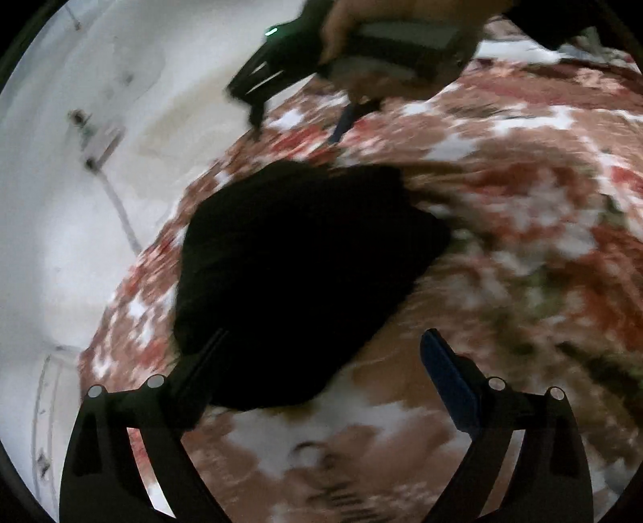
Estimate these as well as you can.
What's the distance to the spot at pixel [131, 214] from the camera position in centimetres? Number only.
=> 63.6
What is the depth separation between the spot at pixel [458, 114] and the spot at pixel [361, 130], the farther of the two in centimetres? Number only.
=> 14.4
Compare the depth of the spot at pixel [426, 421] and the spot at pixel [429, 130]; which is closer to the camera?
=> spot at pixel [426, 421]
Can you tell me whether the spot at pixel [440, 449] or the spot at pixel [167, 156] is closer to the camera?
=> spot at pixel [440, 449]
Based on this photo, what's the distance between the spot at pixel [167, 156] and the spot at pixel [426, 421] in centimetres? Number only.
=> 89.7
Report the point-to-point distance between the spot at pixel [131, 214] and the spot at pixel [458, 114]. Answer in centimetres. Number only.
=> 96.9
